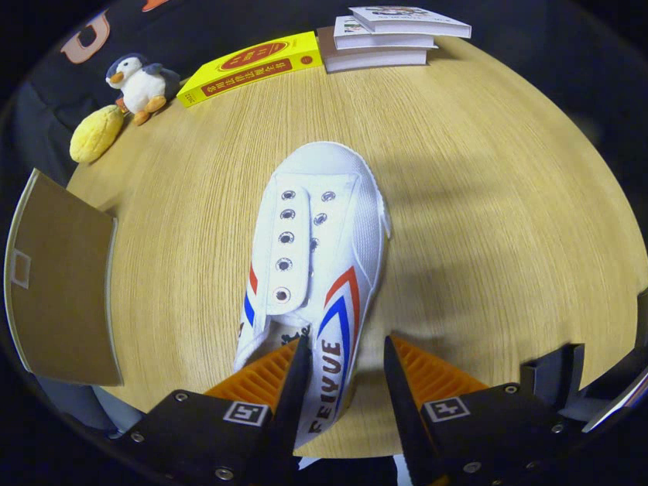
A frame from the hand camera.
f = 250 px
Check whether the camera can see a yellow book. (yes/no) Yes
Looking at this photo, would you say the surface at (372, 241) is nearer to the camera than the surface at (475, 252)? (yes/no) Yes
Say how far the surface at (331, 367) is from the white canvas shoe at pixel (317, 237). Roughly 0.082 metres
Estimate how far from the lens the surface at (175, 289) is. Roughly 0.213 metres
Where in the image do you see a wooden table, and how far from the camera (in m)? (495, 206), 0.175 metres
